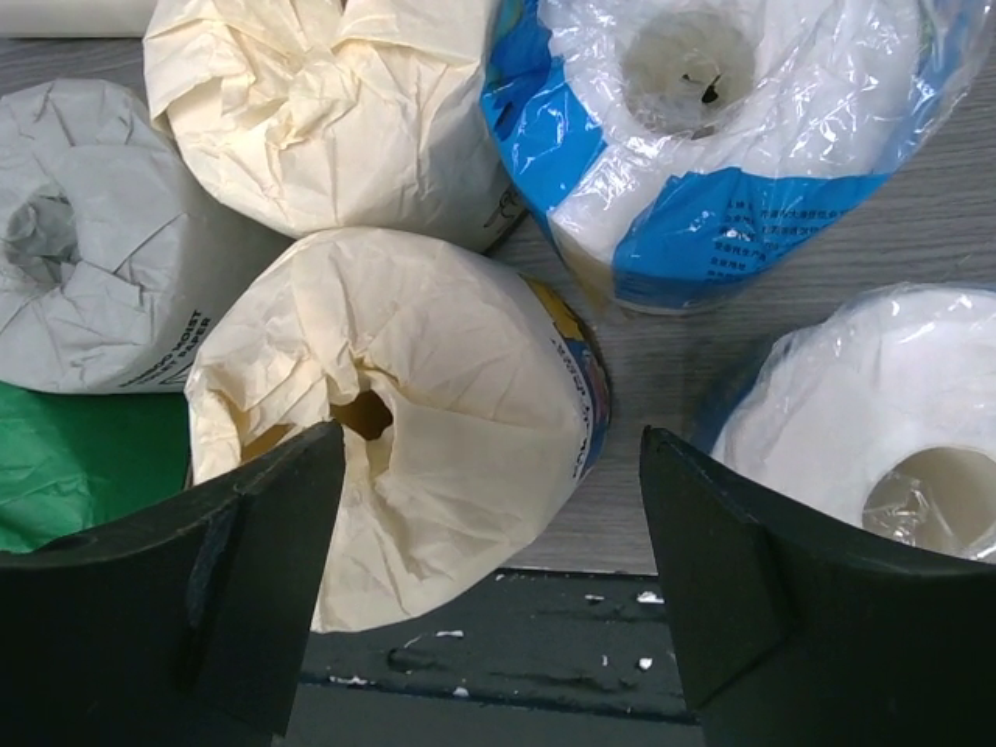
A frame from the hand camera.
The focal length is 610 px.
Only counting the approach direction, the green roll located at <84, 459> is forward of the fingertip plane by 2.4 centimetres.
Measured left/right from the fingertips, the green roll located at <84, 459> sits 13.6 centimetres to the left.
